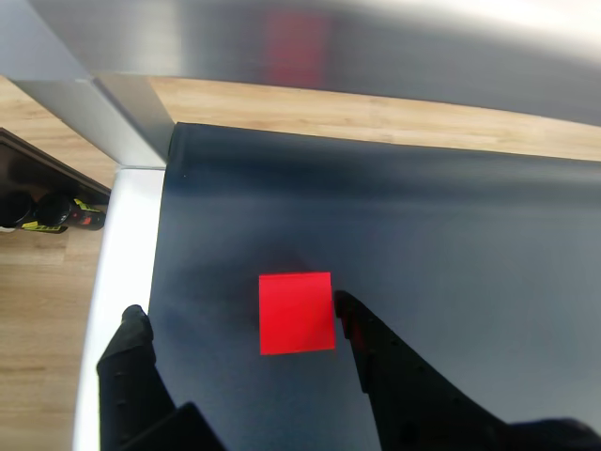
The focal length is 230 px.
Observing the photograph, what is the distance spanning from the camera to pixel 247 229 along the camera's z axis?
162 millimetres

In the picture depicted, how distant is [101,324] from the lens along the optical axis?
0.485ft

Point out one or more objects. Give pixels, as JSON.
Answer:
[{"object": "red cube", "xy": [296, 311]}]

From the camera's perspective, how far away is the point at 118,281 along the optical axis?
6.01 inches

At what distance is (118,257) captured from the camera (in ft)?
0.508

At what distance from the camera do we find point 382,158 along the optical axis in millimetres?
178
